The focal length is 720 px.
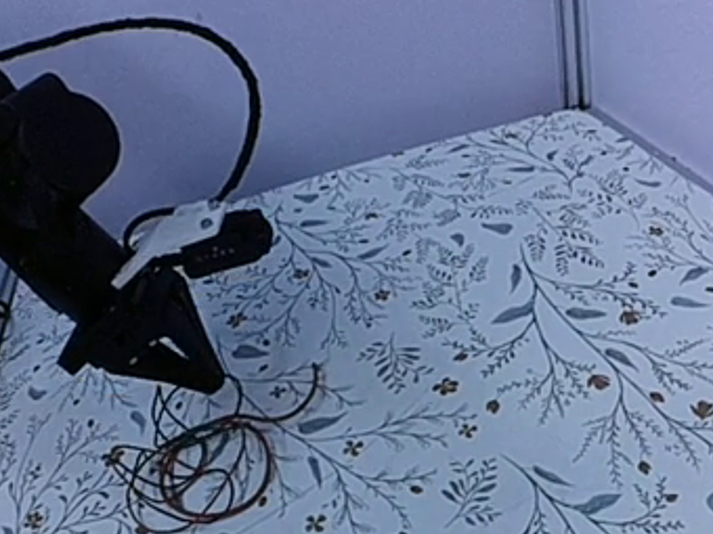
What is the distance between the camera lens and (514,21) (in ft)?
2.77

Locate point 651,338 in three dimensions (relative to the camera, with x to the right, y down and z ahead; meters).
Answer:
(0.211, 0.049, 0.482)

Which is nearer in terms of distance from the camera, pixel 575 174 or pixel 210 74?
pixel 575 174

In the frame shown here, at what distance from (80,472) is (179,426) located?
0.273 feet

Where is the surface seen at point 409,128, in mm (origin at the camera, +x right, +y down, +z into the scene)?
(65, -173, 882)

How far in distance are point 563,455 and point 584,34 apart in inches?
24.27

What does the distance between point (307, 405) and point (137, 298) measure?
15.1cm

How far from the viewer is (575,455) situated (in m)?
0.41

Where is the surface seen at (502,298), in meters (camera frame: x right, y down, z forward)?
(0.115, 0.024, 0.556)

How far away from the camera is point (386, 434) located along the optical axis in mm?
459

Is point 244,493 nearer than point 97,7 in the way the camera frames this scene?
Yes

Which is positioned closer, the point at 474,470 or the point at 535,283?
the point at 474,470

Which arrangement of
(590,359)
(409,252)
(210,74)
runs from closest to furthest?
(590,359), (409,252), (210,74)

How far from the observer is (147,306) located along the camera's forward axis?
0.42 m

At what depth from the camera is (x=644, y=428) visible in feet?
1.36

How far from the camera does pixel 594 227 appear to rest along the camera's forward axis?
61.8 centimetres

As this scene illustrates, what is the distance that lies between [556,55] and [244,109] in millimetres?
400

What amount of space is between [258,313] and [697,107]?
47.7cm

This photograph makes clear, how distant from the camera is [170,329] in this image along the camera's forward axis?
0.43 metres

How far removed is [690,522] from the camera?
0.35 metres

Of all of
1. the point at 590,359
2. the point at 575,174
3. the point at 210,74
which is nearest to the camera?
the point at 590,359

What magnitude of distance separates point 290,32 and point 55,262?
0.48 m

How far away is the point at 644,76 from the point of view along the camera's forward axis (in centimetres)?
74.9
